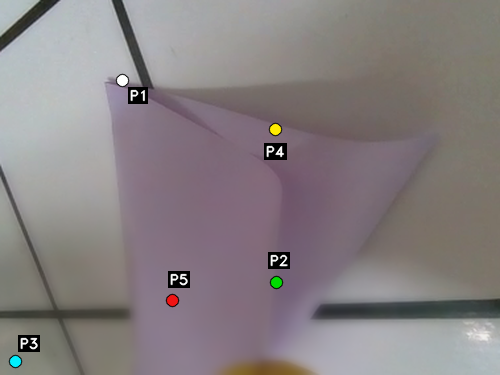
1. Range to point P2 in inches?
about 5.1in
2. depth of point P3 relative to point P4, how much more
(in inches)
about 5.6in
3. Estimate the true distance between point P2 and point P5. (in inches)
about 1.7in
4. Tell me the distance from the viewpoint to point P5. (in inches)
about 6.2in
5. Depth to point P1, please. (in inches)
about 5.6in
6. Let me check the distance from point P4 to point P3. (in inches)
about 8.4in
